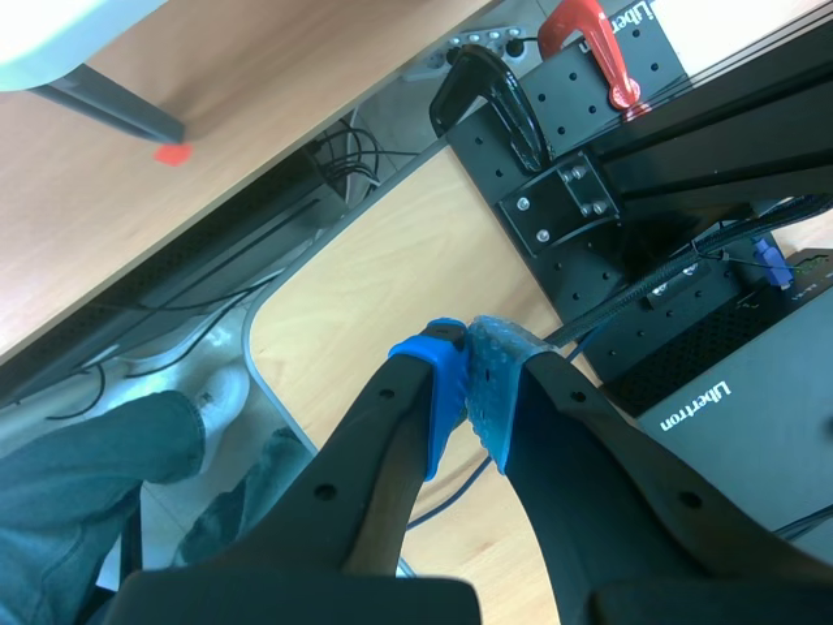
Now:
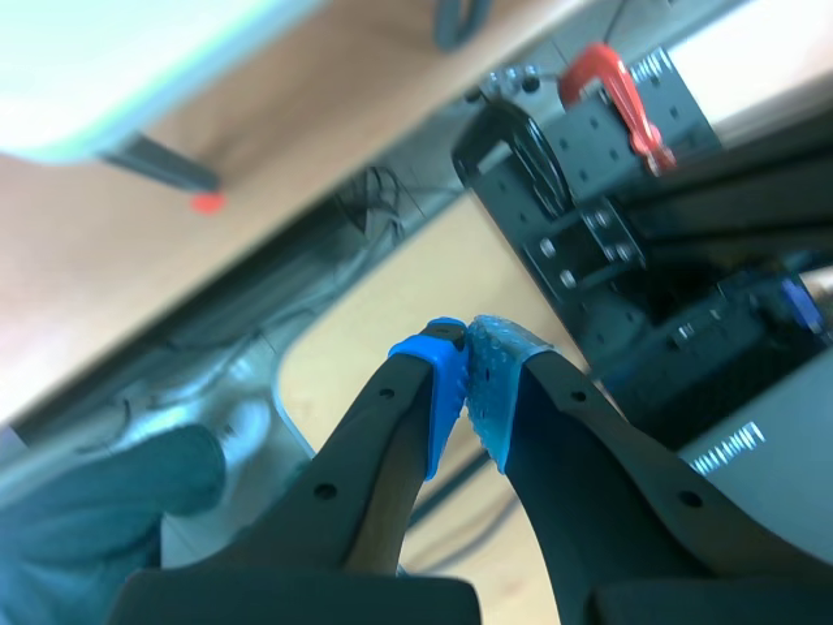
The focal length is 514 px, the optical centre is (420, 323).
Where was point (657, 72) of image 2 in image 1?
[639, 24]
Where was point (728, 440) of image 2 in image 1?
[698, 399]
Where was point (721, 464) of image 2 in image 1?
[690, 420]
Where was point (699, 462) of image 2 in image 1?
[669, 420]
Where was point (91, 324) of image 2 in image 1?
[54, 281]
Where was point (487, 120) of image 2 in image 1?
[465, 70]
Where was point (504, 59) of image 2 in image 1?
[482, 7]
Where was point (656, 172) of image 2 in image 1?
[632, 120]
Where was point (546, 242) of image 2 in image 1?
[521, 199]
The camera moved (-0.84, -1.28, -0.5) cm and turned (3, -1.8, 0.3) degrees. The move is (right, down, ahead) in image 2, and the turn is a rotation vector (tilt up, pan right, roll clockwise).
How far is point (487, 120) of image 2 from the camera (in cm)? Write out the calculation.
Match in image 1: (465, 70)
Lens distortion: small
With the camera's turn undone = (465, 70) rotated by (-3, 1.8, -0.3) degrees = (479, 102)
Shift in y = 102 - 120 = -18 px
Pixels from centre = 102 - 323 = -221 px
Depth = (focal length * move down - pixels from centre * move ahead) / shift = (514 * (-1.28) - (-221) * (-0.5)) / (-18) = (-657.92 - 110.5) / (-18) = -768.42 / (-18) = 42.7 cm
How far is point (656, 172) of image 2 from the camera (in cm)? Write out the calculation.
Match in image 1: (632, 120)
Lens distortion: small
With the camera's turn undone = (632, 120) rotated by (-3, 1.8, -0.3) degrees = (646, 147)
Shift in y = 147 - 172 = -25 px
Pixels from centre = 147 - 323 = -176 px
Depth = (focal length * move down - pixels from centre * move ahead) / shift = (514 * (-1.28) - (-176) * (-0.5)) / (-25) = (-657.92 - 88) / (-25) = -745.92 / (-25) = 29.8 cm
